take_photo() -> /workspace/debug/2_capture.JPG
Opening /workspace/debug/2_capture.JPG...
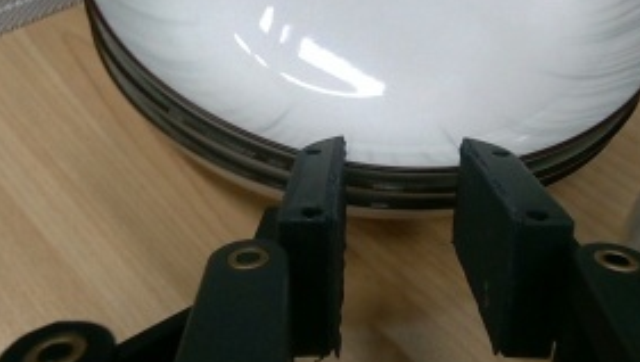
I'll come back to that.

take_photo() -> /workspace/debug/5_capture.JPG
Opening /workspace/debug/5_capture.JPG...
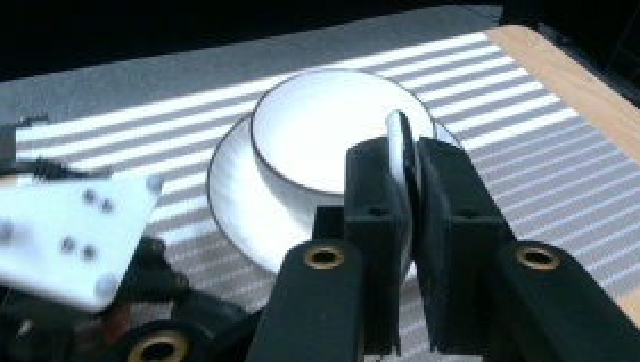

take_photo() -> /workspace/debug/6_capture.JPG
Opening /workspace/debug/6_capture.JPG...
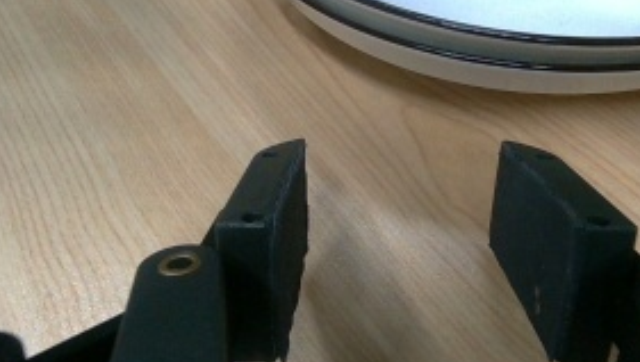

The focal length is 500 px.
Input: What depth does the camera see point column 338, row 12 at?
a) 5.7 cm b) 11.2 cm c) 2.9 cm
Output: b) 11.2 cm
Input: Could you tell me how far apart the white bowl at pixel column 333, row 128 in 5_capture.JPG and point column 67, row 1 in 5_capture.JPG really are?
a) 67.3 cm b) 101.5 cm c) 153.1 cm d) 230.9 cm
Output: b) 101.5 cm
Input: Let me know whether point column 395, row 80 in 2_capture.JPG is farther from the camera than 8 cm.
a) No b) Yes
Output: b) Yes
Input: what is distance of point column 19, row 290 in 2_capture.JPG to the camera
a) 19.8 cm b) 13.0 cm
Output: b) 13.0 cm
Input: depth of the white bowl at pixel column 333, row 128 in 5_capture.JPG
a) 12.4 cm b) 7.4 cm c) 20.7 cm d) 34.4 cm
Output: d) 34.4 cm
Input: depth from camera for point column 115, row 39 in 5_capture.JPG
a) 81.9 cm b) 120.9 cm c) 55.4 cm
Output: b) 120.9 cm
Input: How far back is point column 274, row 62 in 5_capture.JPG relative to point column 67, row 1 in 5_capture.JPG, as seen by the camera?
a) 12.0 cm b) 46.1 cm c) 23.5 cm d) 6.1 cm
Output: b) 46.1 cm
